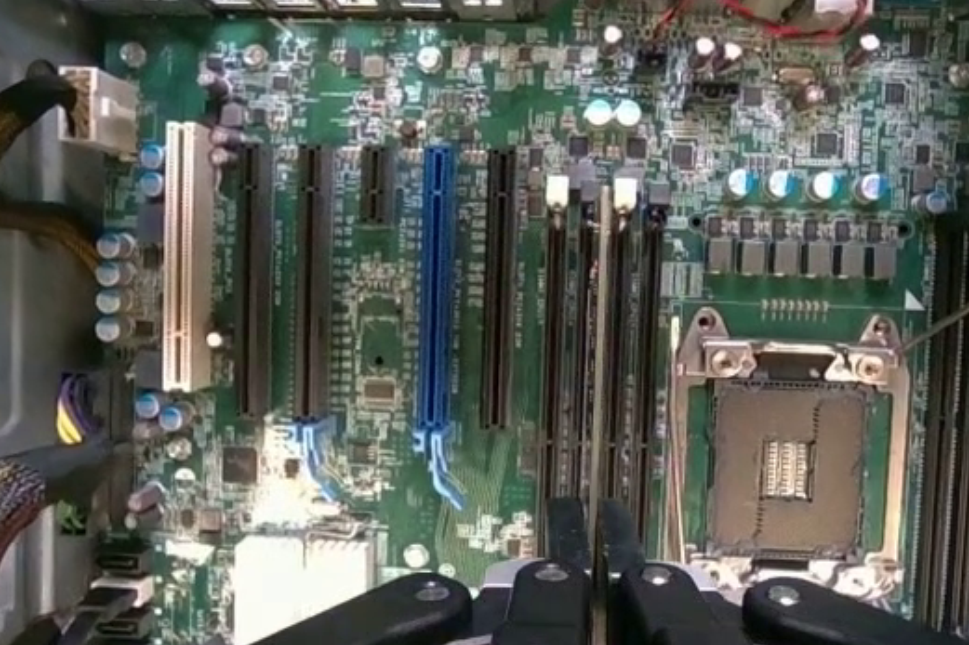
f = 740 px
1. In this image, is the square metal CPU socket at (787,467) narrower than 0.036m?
no
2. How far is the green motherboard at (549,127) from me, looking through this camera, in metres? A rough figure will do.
I'd say 0.24m.
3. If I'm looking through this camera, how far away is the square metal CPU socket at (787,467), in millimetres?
Roughly 237mm.
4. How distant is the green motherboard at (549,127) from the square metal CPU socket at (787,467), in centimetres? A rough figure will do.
Just about 13cm.
